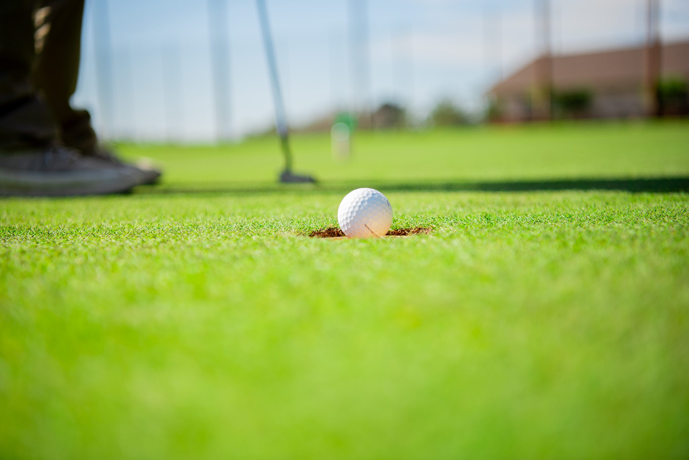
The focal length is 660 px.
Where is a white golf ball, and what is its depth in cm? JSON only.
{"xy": [364, 214], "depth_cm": 51.2}
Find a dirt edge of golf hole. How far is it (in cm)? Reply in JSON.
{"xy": [390, 234], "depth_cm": 54.3}
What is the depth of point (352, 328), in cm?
32.7
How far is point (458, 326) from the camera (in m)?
0.33
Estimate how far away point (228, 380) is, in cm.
30.1
